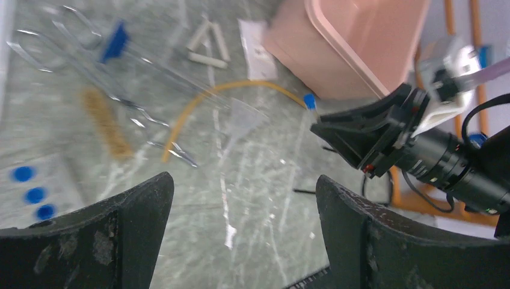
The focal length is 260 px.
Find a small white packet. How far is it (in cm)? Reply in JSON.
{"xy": [263, 71], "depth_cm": 43.1}
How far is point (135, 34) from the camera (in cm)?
32.7
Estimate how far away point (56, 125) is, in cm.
28.5
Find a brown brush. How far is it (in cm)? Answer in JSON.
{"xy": [94, 100], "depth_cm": 30.2}
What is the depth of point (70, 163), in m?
0.291
